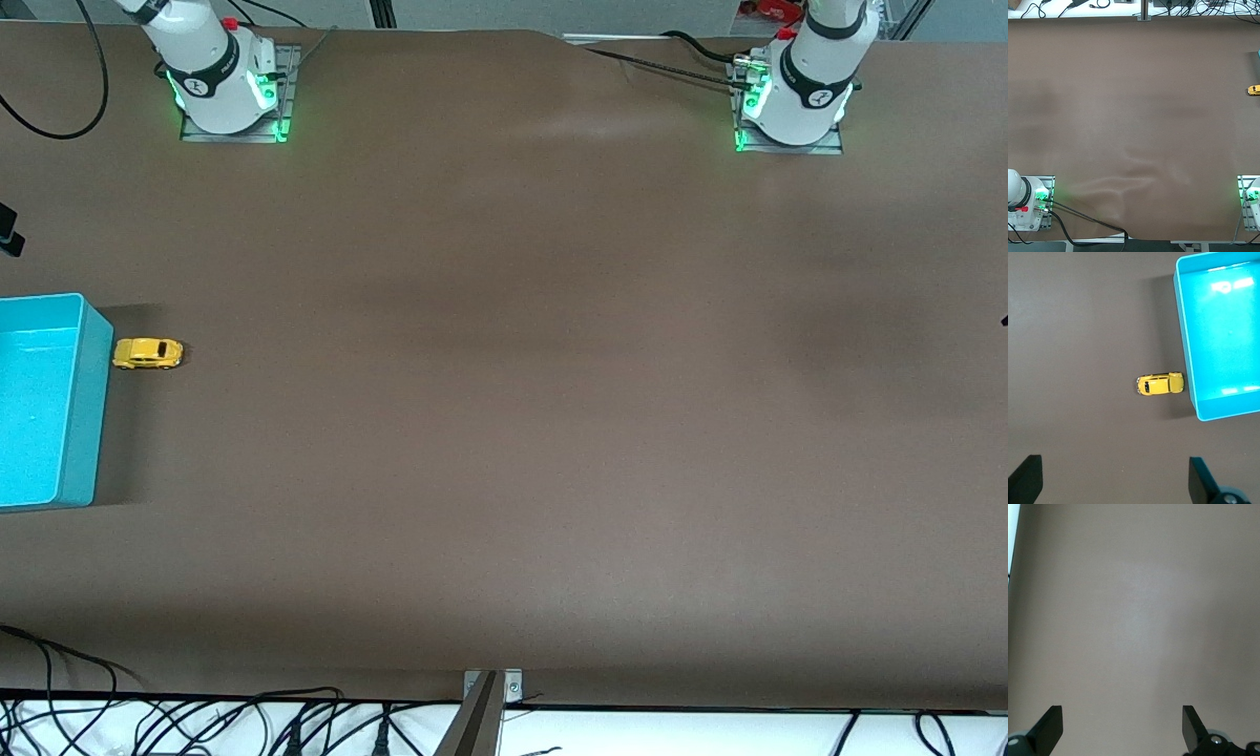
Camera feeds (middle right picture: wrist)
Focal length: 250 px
**Roughly how long would you say the car at (x=1160, y=384) is (mm)? Leave out the unit.**
110

**How broad is the car at (x=1160, y=384) (mm)? Leave out the unit.**
46

**I want to know how far the car at (x=1160, y=384) is from the bin at (x=1186, y=331). (Unit: mm) Leave out the unit.**
141

**distance camera the car at (x=1160, y=384)
(Unit: mm) Leave out the unit.**
574

